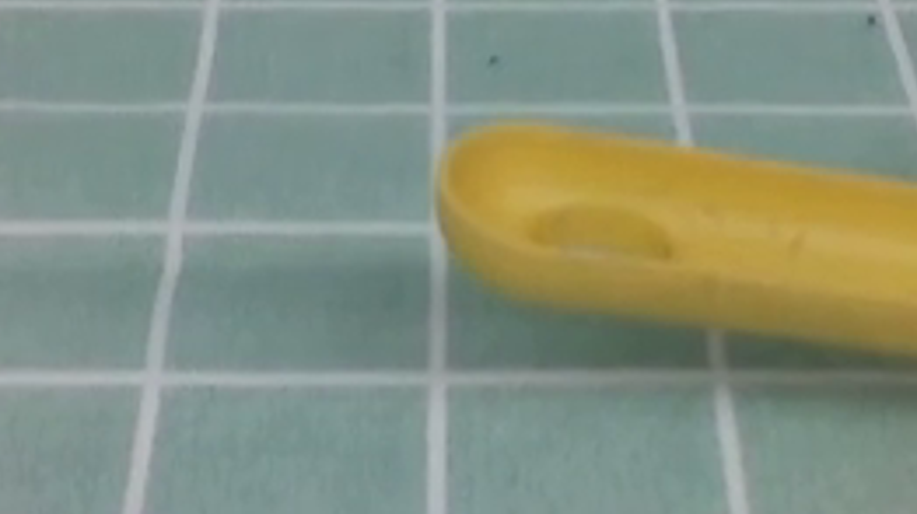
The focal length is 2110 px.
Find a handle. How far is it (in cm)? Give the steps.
Location: (610, 225)
Opposite edges: (788, 336), (811, 170)
Apparent size = √((811 - 788)² + (336 - 170)²) = 168 px
Physical size ≈ 2.7 cm
Distance from the camera = focal length · physical size / apparent size = 2110 · 2.7 / 168 = 33.9 cm
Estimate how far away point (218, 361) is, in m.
0.39
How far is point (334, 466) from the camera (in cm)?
36.9
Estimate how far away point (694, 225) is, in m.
0.32
